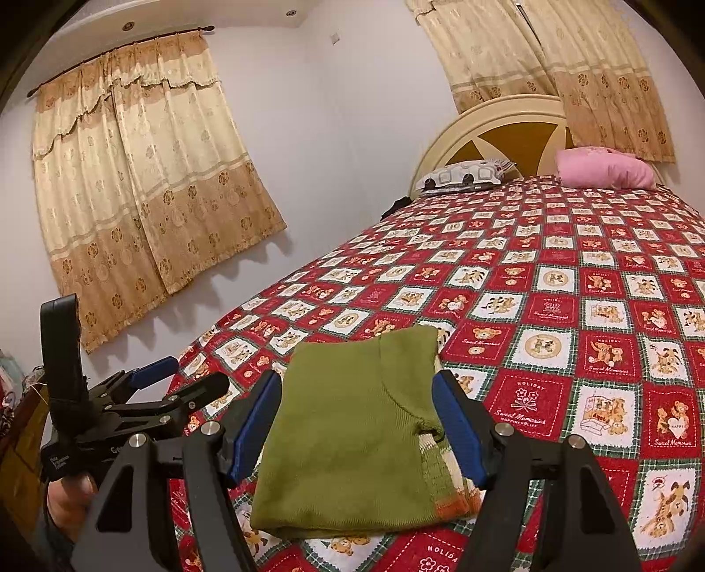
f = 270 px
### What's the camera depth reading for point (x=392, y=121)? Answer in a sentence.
Point (x=392, y=121) sits about 5.8 feet away.

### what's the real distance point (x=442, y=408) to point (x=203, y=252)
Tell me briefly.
About 5.4 feet, straight-line.

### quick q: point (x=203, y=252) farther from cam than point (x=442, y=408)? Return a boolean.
true

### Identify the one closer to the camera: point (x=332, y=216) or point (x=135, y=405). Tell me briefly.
point (x=135, y=405)

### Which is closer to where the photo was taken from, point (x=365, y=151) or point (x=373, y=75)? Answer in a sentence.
Pretty sure it's point (x=373, y=75).

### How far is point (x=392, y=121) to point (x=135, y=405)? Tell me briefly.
Just about 7.4 feet.

